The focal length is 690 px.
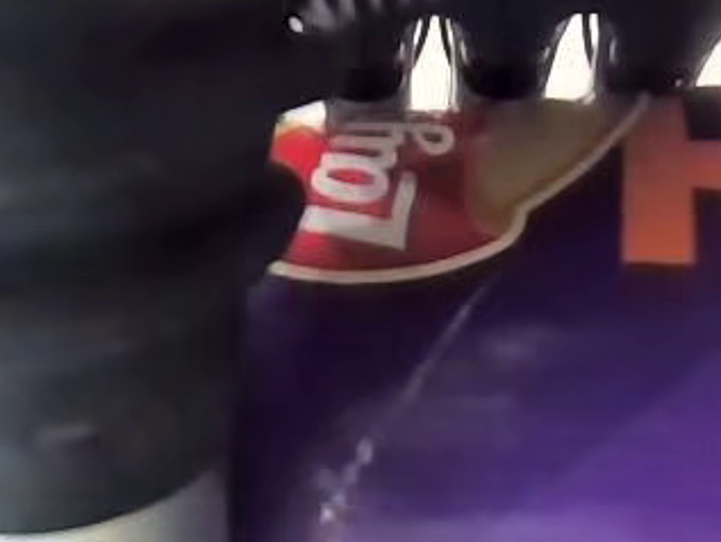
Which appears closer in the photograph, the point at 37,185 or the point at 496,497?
the point at 37,185

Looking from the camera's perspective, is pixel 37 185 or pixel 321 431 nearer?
pixel 37 185

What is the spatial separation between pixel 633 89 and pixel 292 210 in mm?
61

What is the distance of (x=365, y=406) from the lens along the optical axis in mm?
75

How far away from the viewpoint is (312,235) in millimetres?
84

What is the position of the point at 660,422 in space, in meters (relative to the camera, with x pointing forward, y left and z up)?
(0.068, -0.030, -0.015)

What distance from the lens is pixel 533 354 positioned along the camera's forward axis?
0.239ft

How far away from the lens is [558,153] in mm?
86

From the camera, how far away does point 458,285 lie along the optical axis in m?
0.078

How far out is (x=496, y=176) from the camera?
0.280 ft

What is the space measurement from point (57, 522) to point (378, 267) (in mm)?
42

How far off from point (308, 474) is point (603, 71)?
6.9 centimetres

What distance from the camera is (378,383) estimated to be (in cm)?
7.5

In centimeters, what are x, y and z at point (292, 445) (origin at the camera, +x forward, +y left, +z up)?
(7.6, 0.8, -2.0)

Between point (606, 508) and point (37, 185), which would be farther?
point (606, 508)

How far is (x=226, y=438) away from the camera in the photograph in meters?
0.066

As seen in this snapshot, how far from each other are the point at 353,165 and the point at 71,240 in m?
0.047

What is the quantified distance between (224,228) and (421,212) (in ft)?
0.110

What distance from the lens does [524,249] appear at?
0.258 ft

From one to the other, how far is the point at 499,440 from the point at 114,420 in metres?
0.038

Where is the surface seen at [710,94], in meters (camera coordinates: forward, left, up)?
(0.090, -0.045, 0.022)
